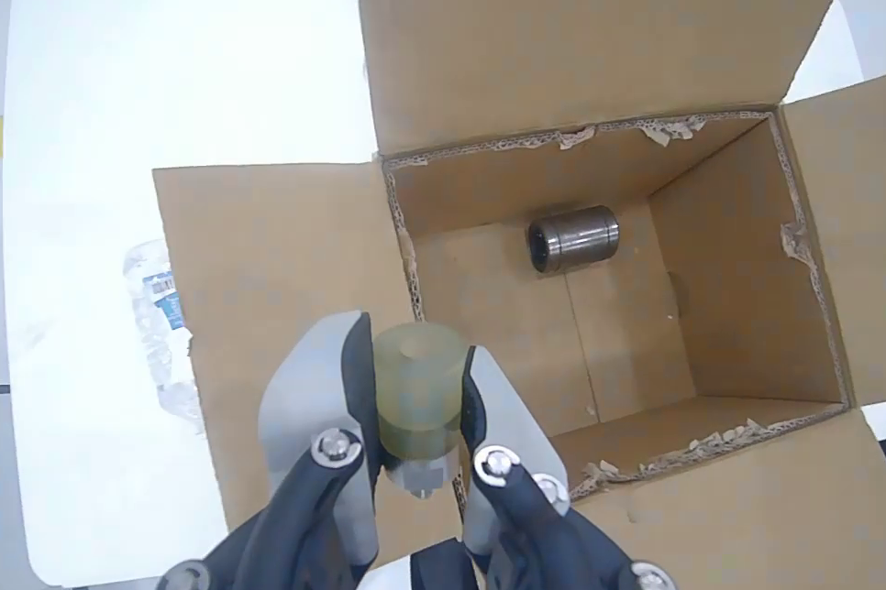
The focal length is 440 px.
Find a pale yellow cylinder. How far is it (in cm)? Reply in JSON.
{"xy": [421, 404], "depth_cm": 11.4}
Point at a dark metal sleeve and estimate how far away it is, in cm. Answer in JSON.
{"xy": [571, 245], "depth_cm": 39.2}
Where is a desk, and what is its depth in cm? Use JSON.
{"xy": [82, 109], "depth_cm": 38.9}
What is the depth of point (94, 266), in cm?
38.3
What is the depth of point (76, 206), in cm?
38.3
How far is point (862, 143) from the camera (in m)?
0.29
